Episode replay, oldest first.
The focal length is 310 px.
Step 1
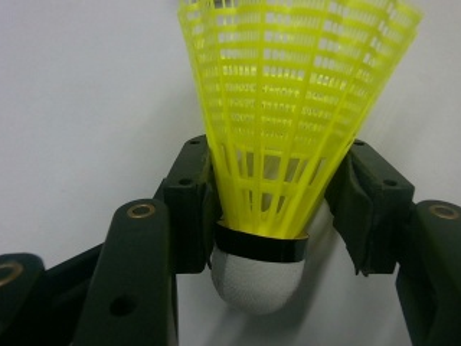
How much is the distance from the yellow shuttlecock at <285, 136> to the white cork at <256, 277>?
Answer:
1.4 inches
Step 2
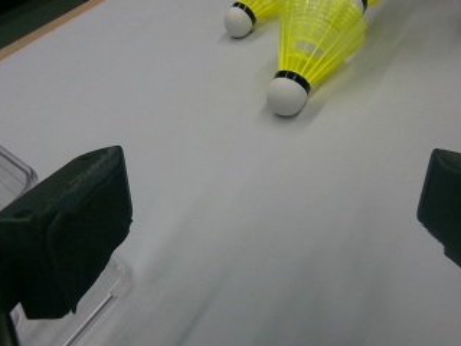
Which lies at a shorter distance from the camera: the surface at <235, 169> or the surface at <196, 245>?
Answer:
the surface at <196, 245>
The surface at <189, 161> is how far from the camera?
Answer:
8.3 inches
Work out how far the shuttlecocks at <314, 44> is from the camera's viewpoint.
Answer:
8.0 inches
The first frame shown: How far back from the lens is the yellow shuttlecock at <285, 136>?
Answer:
3.0 inches
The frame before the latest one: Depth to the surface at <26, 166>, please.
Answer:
4.9 inches
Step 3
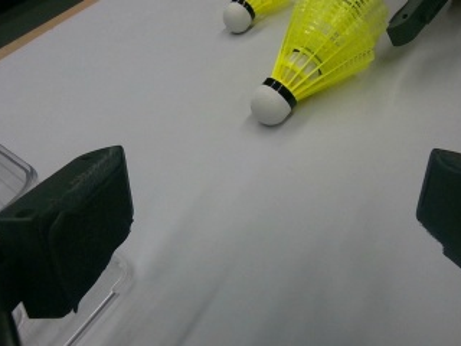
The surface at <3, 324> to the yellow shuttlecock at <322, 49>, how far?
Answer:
8.1 inches
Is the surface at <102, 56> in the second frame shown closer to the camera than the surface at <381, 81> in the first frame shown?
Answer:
no
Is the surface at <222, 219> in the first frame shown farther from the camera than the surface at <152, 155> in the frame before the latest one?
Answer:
no
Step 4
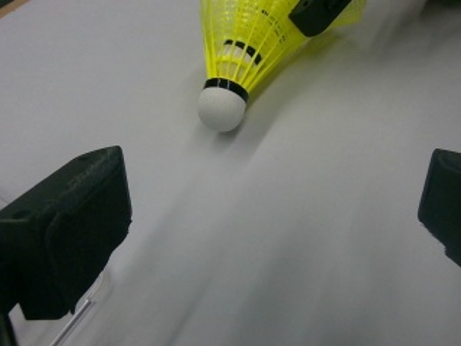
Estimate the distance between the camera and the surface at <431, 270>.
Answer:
4.8 inches
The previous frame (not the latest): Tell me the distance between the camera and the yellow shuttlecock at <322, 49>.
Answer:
7.9 inches
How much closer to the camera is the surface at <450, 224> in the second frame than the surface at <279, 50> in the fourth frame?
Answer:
4.8 inches
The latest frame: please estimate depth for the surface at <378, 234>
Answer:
5.4 inches
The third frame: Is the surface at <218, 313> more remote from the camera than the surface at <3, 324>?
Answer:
yes
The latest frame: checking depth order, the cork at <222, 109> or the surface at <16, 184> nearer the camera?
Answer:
the cork at <222, 109>
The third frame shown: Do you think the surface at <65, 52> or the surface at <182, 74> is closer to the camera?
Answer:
the surface at <182, 74>
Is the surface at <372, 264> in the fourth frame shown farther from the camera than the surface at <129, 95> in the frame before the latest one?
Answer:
no
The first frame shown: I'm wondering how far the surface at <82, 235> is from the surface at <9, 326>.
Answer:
2.7 inches
